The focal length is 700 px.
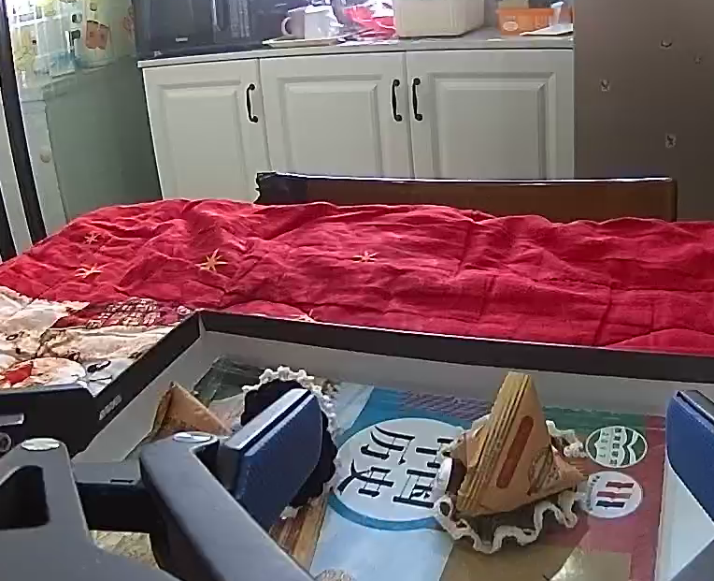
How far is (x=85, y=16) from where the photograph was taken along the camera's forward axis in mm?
2033

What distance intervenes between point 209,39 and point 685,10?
1.380m

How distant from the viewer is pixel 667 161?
4.155 feet

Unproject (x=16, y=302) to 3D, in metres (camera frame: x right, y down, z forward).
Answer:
(-0.301, 0.016, 0.560)

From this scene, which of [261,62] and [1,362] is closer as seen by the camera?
[1,362]

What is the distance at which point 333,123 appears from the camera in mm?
1905

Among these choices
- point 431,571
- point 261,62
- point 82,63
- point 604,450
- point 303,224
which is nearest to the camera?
point 431,571

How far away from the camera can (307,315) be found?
1.622 feet

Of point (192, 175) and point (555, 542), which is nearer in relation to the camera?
point (555, 542)

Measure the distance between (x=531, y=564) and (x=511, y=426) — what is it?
5.9 centimetres

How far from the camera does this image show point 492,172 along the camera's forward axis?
5.861 ft

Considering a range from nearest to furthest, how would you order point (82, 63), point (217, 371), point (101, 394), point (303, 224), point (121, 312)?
point (101, 394), point (217, 371), point (121, 312), point (303, 224), point (82, 63)

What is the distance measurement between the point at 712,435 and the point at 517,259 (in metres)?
0.425

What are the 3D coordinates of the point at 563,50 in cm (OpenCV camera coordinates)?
(49.3, -59.0, 158.2)

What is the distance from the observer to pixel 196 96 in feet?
6.722

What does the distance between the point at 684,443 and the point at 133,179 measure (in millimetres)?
2381

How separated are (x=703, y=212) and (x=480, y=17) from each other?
0.890 m

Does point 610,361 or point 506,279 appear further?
point 506,279

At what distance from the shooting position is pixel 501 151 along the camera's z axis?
175.3 cm

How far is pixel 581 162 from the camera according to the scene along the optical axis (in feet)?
4.401

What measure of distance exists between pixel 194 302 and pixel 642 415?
0.337 metres

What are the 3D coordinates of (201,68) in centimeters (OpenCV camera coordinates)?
(-48.7, -64.9, 199.6)

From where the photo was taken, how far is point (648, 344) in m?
0.393
